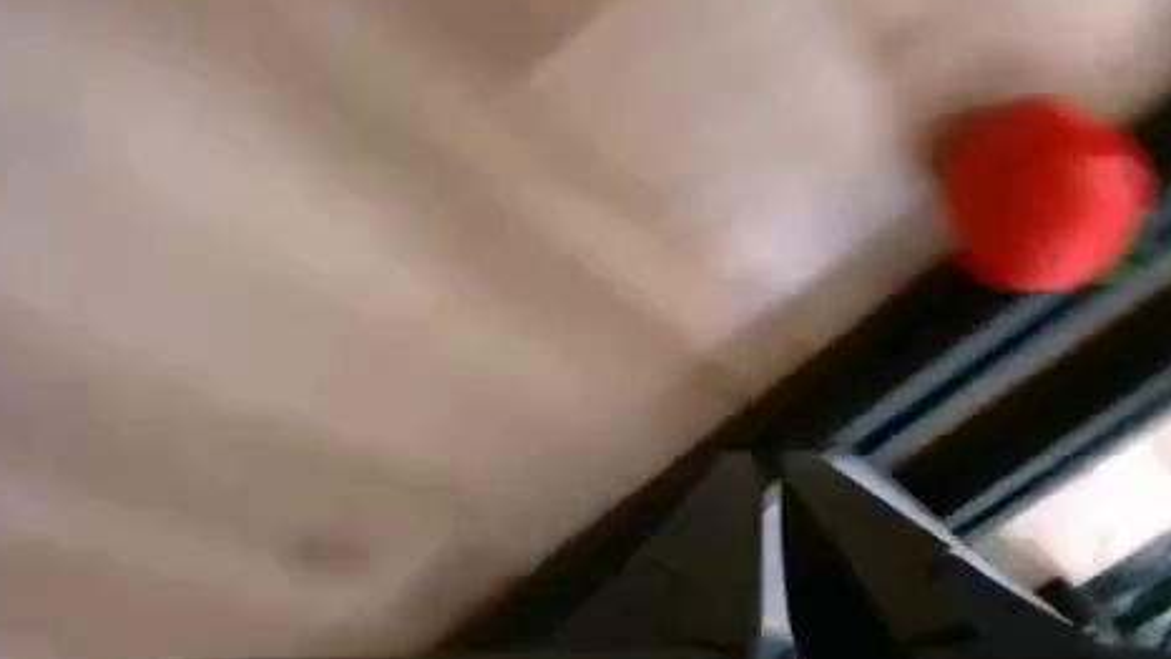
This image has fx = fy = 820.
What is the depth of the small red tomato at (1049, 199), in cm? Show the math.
Real span: about 3.6 cm
Edges: (1028, 96), (1069, 291)
Span in the image = sqrt((1069 - 1028)^2 + (291 - 96)^2) = 199 px
Distance = focal length * real span / span in the image = 820 * 3.6 / 199 = 14.8 cm
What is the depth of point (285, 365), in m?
0.144
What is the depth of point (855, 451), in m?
0.178
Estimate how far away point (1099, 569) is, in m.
0.298
